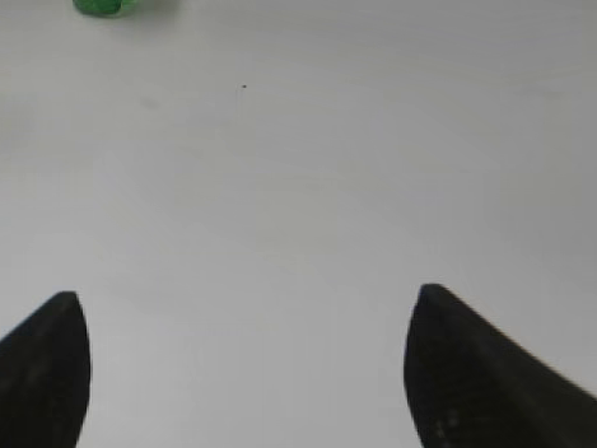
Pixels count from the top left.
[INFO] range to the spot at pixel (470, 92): 0.494 metres
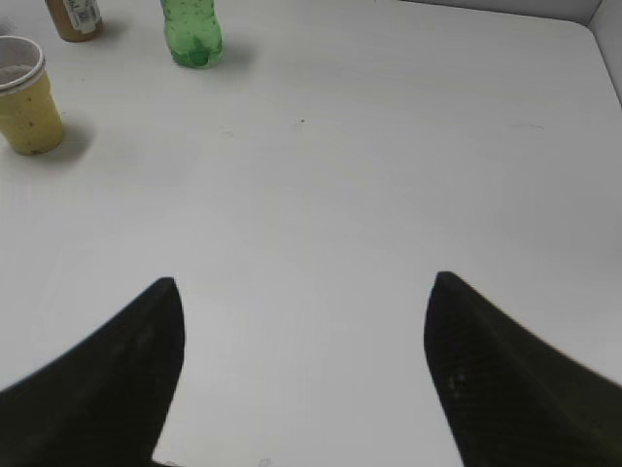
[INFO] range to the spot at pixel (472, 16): 0.613 metres
